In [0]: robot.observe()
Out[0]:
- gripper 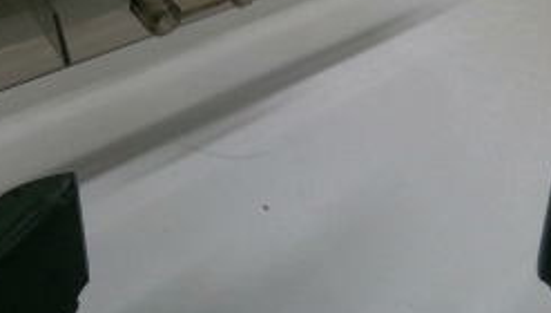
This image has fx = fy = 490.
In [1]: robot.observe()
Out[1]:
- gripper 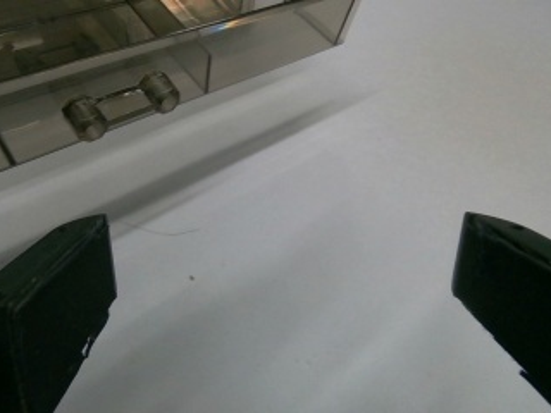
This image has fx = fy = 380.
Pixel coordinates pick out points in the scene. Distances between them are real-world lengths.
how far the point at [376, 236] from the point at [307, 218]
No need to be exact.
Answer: About 0.03 m
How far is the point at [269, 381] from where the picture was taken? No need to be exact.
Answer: About 0.12 m
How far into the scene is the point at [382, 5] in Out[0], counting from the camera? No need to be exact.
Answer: About 0.22 m
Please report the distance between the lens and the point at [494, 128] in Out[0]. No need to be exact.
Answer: About 0.18 m
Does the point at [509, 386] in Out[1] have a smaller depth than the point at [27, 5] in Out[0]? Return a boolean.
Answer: False
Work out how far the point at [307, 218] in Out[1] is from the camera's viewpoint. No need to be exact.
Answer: About 0.16 m
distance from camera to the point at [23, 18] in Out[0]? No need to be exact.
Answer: About 0.11 m
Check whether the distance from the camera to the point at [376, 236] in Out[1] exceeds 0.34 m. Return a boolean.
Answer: False
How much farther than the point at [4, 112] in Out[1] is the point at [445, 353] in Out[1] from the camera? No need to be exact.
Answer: About 0.04 m
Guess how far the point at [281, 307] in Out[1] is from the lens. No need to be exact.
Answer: About 0.14 m
